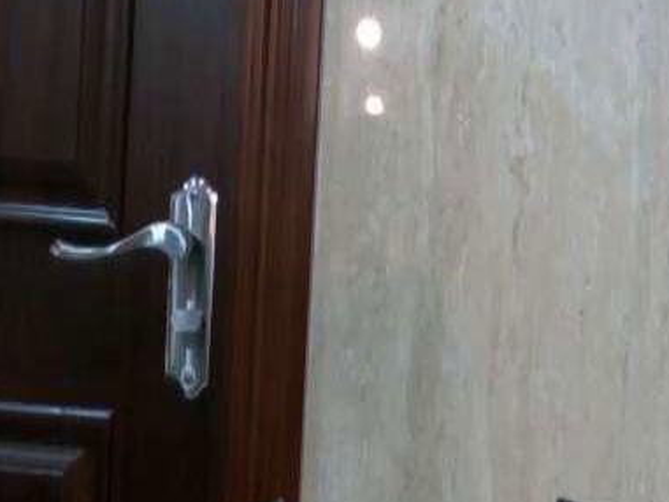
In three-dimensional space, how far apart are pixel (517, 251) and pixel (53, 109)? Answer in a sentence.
I'd say 42.9 cm.
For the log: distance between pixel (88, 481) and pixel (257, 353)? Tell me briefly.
Best guess: 23.7 cm.
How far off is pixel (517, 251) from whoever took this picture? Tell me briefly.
42.5 cm.
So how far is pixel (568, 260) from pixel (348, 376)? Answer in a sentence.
That's roughly 18.1 cm.
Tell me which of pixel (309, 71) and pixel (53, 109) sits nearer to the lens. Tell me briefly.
Going with pixel (309, 71).
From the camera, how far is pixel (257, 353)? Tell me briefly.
About 41.4 cm from the camera.
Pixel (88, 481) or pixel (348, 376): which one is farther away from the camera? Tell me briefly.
Farther: pixel (88, 481)
